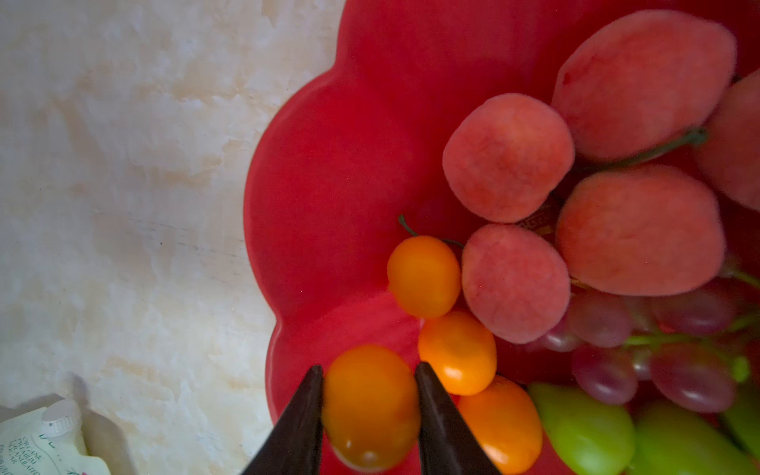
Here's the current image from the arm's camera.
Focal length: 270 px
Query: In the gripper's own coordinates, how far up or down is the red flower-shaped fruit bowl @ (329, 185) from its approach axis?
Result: 0.052 m up.
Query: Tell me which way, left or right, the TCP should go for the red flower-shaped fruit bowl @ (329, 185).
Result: Left.
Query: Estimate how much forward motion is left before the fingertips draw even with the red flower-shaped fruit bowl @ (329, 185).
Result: 0.044 m.
